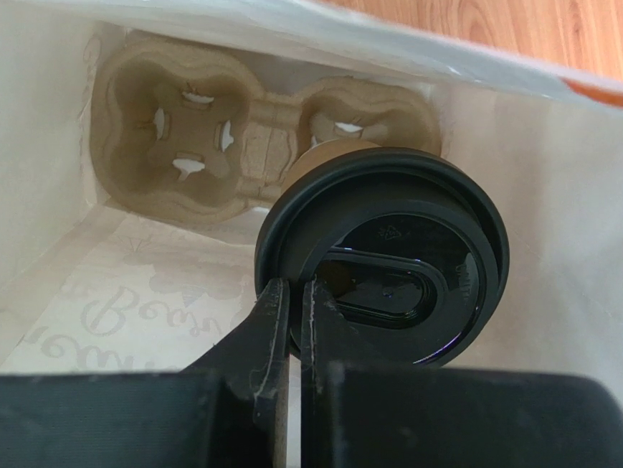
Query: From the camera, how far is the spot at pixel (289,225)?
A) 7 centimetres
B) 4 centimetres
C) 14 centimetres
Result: C) 14 centimetres
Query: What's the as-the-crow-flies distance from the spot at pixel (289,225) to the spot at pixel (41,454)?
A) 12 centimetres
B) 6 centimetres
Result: A) 12 centimetres
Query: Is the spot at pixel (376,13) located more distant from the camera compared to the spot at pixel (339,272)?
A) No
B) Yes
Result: B) Yes
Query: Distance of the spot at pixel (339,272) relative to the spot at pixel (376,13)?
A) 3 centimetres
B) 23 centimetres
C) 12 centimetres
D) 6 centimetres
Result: B) 23 centimetres
